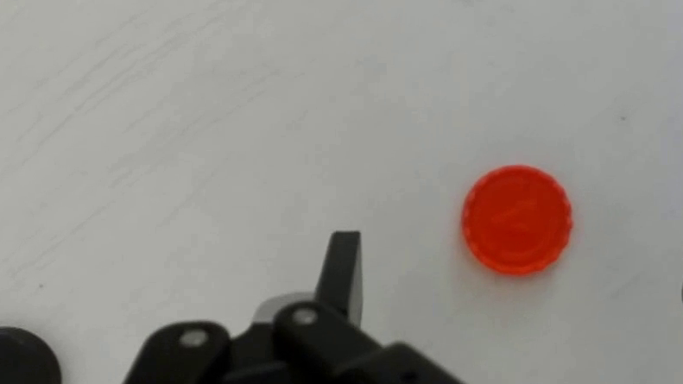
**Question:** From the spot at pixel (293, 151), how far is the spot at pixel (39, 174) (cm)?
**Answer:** Just about 7 cm.

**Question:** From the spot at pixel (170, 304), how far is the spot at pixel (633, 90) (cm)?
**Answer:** Just about 15 cm.

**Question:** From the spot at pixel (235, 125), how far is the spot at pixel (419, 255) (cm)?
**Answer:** Just about 6 cm.

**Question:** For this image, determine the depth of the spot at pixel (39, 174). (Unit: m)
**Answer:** Close to 0.19 m.

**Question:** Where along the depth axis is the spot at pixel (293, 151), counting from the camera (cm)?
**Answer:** I'd say 18 cm.

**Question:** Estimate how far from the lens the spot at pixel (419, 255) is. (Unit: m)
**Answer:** Depth: 0.18 m.

